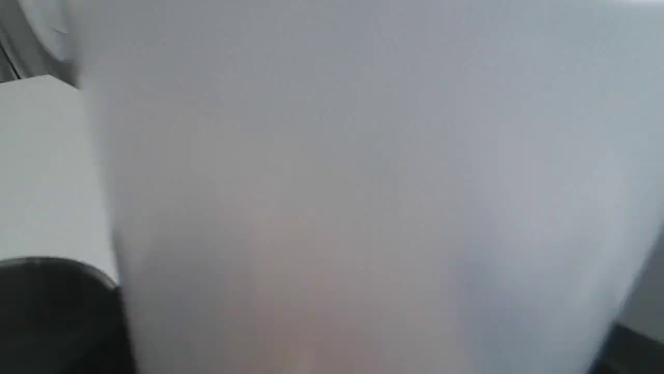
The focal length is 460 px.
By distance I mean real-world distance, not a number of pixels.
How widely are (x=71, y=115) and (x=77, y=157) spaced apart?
0.13 m

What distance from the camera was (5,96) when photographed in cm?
61.7

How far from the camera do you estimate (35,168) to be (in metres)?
0.48

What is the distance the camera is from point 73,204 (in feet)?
1.43

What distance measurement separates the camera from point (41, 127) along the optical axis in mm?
561

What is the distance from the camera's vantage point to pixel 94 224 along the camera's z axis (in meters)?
0.42

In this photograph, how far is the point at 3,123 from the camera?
1.812 feet

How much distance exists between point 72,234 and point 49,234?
0.02m

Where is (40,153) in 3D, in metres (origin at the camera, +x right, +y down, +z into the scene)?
(-0.317, -0.024, 0.506)

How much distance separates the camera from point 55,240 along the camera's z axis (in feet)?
1.29

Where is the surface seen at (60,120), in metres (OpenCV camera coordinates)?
(-0.340, -0.070, 0.584)

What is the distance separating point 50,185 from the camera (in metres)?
0.46

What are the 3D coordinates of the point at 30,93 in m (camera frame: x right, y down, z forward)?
(-0.415, -0.113, 0.641)

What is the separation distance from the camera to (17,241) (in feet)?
1.25
